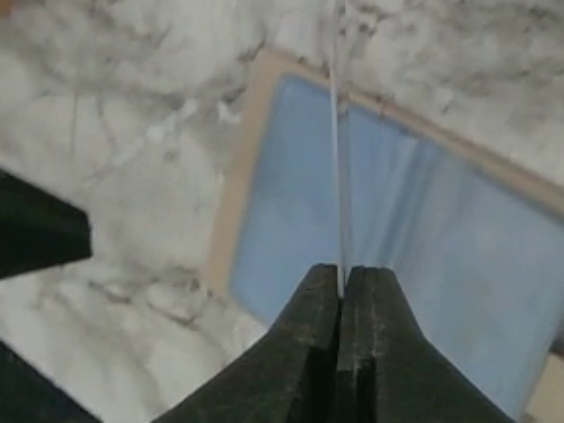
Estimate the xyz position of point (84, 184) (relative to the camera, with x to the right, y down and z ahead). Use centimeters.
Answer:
(-9.0, -1.3, 40.8)

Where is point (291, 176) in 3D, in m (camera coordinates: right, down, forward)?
(0.004, -0.013, 0.313)

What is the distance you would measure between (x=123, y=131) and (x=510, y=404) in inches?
8.16

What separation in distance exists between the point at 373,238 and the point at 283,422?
21.4 centimetres

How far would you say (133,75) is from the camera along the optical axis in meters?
0.374

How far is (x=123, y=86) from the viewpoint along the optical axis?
0.379m

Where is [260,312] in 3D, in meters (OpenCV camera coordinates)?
(-0.007, 0.039, 0.335)

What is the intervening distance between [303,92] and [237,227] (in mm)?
68

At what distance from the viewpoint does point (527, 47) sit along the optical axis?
253mm

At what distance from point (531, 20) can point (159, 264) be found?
20.3cm

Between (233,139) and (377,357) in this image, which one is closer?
(377,357)

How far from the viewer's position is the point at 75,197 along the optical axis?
0.416 meters

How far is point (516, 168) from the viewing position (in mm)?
262

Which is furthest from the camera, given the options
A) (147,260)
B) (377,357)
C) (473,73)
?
(147,260)

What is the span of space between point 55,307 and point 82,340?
24mm

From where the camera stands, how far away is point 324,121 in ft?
0.986

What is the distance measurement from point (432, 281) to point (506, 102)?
67mm

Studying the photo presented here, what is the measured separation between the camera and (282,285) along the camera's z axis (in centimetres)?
32.4

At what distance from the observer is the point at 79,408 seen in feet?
1.459

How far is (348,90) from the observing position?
0.299 m

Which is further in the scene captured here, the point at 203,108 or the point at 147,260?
the point at 147,260

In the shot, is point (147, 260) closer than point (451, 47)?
No

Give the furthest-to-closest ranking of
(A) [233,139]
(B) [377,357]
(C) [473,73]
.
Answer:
1. (A) [233,139]
2. (C) [473,73]
3. (B) [377,357]
